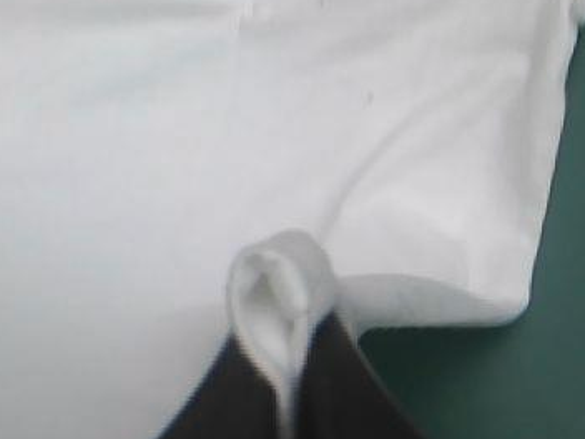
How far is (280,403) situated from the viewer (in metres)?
0.097

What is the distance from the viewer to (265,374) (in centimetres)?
9.9

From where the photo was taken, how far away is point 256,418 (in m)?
0.090

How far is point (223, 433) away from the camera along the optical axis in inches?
3.39
